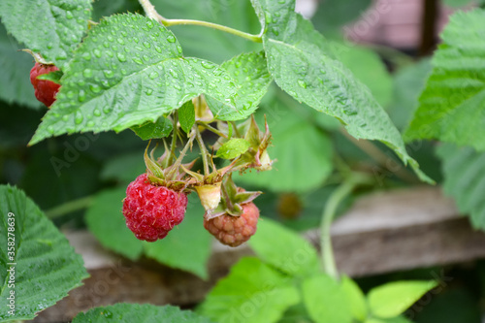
Estimate the camera's range to the fruit cluster at [210, 187]. In cm, please.
=> 22.5 cm
Based on this photo, what's the distance between the green leaf at [129, 80] and the spot at [156, 67], in cm?
=> 1.0 cm
Please report the distance between the lens and the spot at [87, 104]. In cm, please.
=> 19.8 cm
Estimate the camera's range to the green leaf at [129, 80]. In cm, please.
=> 20.6 cm
what's the real distance the spot at [87, 104] to the red raspberry at [152, 209]
In cm, please.
=> 4.1 cm
